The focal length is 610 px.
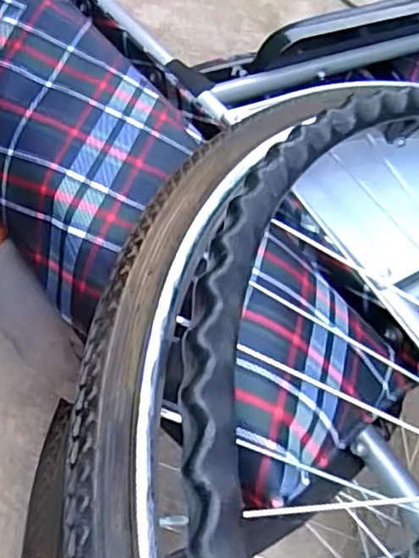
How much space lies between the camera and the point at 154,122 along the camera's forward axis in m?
0.389

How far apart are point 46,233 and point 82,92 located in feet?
0.319

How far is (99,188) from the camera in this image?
1.158ft

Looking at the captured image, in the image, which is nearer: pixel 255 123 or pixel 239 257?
pixel 239 257

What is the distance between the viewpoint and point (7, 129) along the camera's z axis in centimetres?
35.7

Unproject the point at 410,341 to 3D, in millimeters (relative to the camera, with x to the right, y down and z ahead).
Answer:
(121, 35, 416)

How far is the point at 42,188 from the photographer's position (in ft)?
1.130

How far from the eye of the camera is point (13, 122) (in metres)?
0.358

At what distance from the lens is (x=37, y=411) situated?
0.522 metres

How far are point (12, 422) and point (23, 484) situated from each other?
0.162 feet

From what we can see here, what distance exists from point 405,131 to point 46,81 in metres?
0.246

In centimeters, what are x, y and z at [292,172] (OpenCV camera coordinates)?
(4.2, -5.7, 32.7)

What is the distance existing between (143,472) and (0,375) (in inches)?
12.43

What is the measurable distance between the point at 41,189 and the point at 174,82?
0.527 feet

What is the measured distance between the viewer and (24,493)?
1.615 feet

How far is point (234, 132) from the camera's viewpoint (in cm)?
37.7

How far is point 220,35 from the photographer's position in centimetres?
86.3

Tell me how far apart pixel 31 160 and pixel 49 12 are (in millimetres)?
121

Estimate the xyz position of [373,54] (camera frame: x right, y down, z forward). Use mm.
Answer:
(153, -214, 585)
